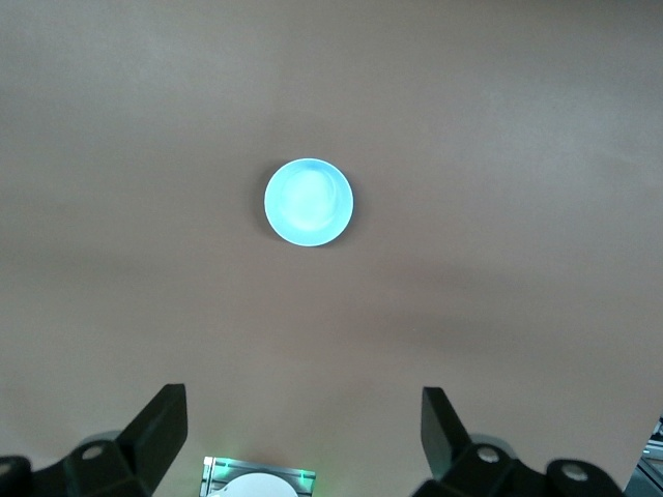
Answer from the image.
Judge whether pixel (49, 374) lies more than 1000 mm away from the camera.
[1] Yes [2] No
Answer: 2
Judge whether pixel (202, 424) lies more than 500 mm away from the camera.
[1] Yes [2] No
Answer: 1
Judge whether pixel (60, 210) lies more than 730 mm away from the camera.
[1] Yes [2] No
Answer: 2
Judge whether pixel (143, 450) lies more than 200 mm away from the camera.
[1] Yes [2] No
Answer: 2
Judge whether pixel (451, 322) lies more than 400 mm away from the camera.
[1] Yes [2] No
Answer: 1
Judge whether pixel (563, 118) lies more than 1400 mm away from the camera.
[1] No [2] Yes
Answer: 1
